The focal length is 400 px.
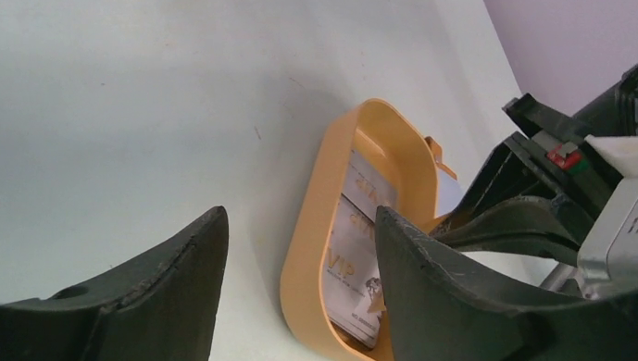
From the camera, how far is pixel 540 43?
74.8 cm

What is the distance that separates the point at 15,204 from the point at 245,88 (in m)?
0.156

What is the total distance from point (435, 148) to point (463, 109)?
150mm

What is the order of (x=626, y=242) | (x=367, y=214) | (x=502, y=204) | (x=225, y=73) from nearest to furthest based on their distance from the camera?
(x=626, y=242) < (x=502, y=204) < (x=225, y=73) < (x=367, y=214)

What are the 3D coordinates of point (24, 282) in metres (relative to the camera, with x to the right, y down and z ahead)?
(-0.124, 0.043, 0.163)

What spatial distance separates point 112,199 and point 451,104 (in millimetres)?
424

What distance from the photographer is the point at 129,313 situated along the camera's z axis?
0.212ft

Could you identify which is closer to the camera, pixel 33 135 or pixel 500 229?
pixel 33 135

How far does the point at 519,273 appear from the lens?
0.495 m

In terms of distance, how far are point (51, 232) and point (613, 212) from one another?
0.222 m

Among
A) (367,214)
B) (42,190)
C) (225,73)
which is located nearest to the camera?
(42,190)

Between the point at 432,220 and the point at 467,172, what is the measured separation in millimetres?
193

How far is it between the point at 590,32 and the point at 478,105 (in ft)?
1.043

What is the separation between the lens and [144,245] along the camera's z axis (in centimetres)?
20.1

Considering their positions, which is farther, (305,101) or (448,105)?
(448,105)

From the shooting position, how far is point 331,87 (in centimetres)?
34.5

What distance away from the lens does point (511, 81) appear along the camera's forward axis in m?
0.707

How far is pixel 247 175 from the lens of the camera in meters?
0.257

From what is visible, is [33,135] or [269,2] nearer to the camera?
[33,135]

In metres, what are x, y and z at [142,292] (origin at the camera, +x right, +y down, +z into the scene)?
(-0.032, 0.020, 0.071)

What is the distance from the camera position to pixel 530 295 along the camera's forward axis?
67 mm

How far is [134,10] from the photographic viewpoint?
234 millimetres

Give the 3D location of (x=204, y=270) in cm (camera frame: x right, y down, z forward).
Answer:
(-3.2, 2.5, 11.0)
